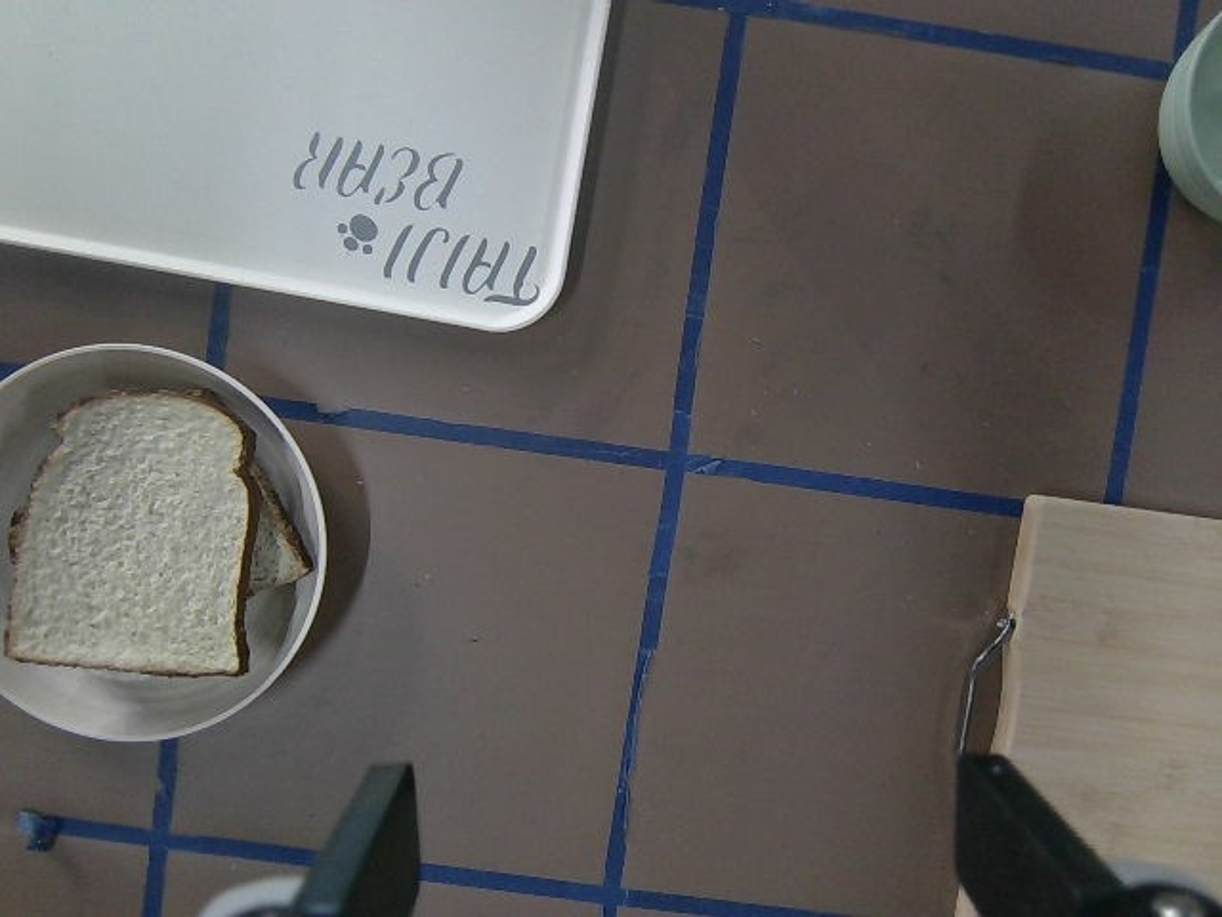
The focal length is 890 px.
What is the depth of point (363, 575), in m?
0.47
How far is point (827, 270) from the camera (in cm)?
46.4
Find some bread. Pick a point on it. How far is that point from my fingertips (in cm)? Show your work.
Where the fingertips would meet: at (680, 778), depth ~ 16.0 cm
Bread: at (134, 539), depth ~ 42.7 cm
Forward = object depth - fingertip depth = 42.7 - 16.0 = 26.7 cm
Right of the fingertips ~ -24.3 cm
Down from the fingertips ~ -1.9 cm
Distance = sqrt(forward**2 + right**2 + down**2) = sqrt(26.7**2 + (-24.3)**2 + (-1.9)**2) = 36.2 cm
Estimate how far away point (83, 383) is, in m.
0.45
